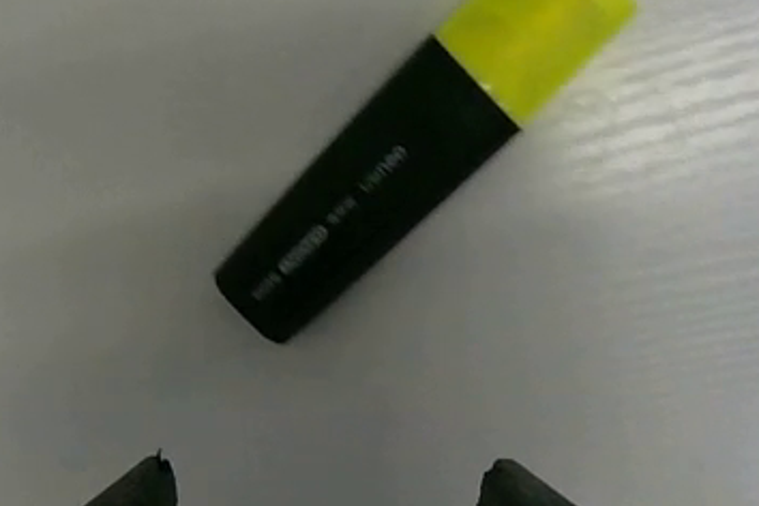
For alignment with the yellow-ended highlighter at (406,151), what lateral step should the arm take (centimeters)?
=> right by 1.7 centimeters
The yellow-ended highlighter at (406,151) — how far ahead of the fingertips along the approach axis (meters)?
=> 0.066 meters
